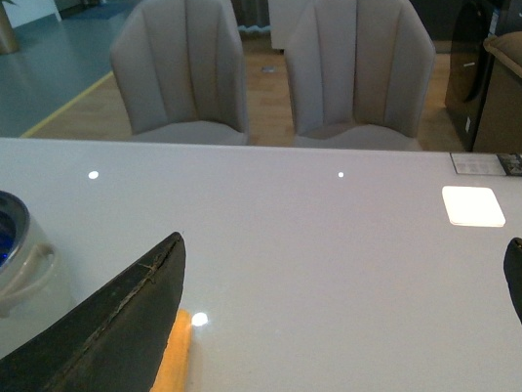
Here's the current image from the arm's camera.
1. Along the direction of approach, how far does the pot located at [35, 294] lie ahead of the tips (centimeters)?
18.5 cm more.
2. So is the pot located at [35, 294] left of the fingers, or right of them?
Left, no doubt.
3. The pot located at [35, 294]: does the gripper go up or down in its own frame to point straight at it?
You'd move down.
